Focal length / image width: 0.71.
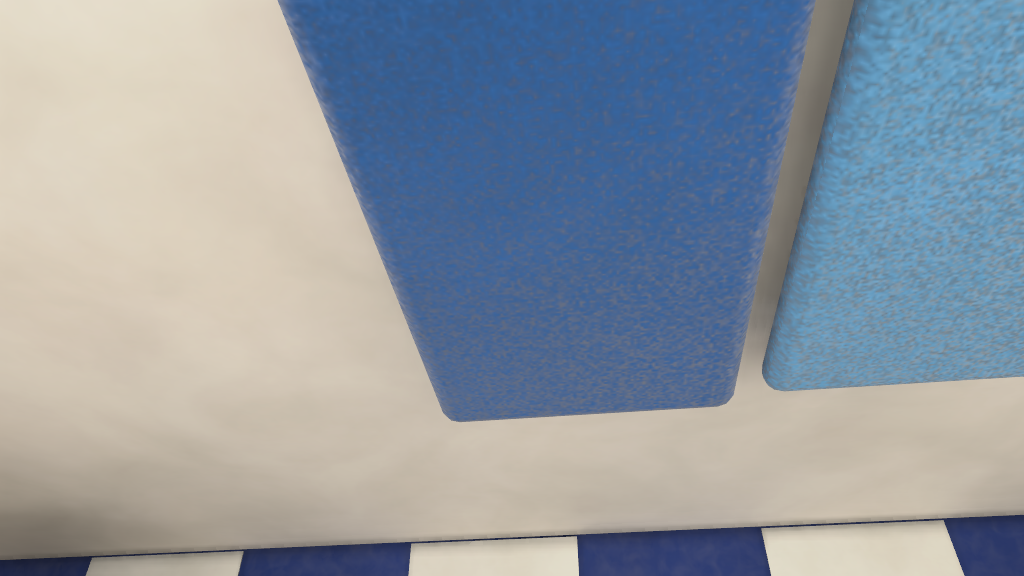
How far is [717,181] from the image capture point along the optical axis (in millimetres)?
795

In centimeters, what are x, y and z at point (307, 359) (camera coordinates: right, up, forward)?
(-35.3, -12.3, 126.6)

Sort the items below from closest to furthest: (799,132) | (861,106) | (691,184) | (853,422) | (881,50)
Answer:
(881,50) < (861,106) < (691,184) < (799,132) < (853,422)

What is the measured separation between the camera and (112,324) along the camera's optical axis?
1.19 m

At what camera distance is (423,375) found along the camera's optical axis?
130.6cm

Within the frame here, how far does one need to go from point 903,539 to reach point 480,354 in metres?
1.34

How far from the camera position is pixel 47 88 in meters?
0.83

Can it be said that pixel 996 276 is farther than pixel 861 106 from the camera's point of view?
Yes

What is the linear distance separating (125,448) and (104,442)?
4.2cm

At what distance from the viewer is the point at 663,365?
42.44 inches

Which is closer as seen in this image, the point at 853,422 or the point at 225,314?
the point at 225,314

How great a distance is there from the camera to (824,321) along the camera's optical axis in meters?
0.96

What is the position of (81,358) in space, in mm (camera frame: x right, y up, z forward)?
(-743, -122, 1266)

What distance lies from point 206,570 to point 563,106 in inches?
69.98

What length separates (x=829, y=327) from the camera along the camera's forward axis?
97.0cm

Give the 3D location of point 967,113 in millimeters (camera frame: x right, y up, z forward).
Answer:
(435, 167, 700)

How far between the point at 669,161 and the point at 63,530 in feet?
6.18

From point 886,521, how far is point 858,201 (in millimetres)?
1352

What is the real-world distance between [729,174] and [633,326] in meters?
0.28

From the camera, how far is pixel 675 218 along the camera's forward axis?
840mm

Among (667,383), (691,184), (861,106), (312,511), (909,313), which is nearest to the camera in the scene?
(861,106)

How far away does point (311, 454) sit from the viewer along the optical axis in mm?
1548

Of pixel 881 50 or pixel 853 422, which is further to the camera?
pixel 853 422
